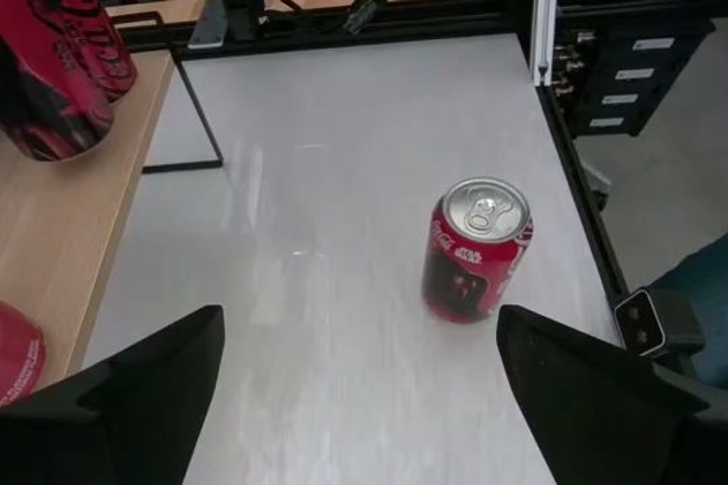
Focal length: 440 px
Q1. Before the grasp: does the red Coca-Cola can at (481, 228) fit within a 3.7 centimeters grip aperture?
A1. No

Q2. How far away does the red cola can at (3, 42) sit from the point where this was shot? Round it.
A2. 22 centimeters

Q3. Depth to the red Coca-Cola can at (481, 228), please. Round it.
A3. 27 centimeters

